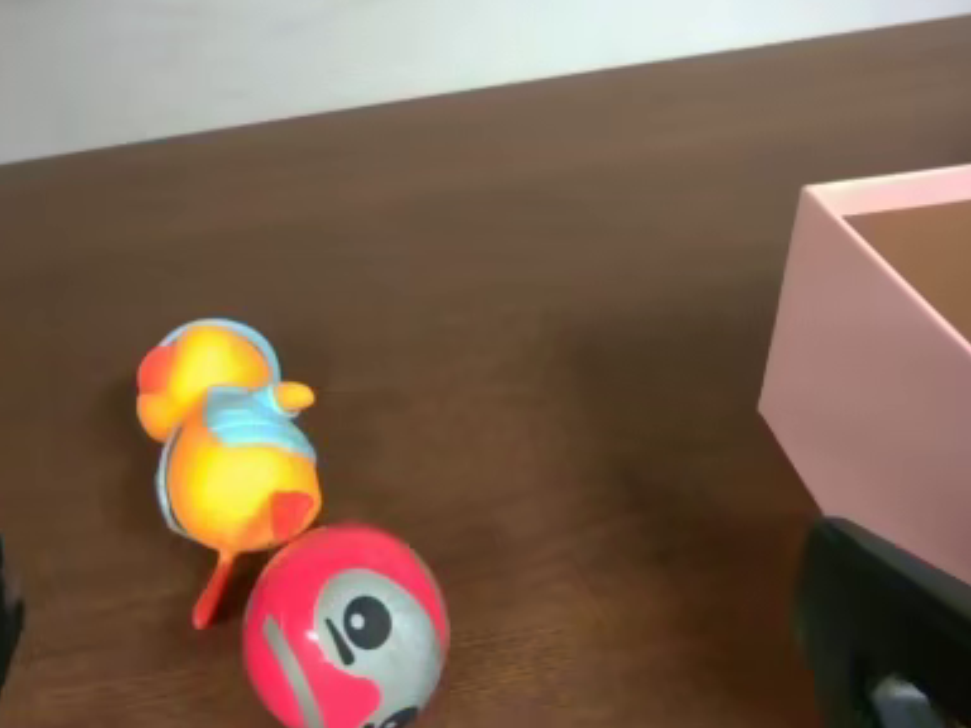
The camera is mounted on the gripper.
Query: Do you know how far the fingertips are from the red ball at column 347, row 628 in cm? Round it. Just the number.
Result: 13
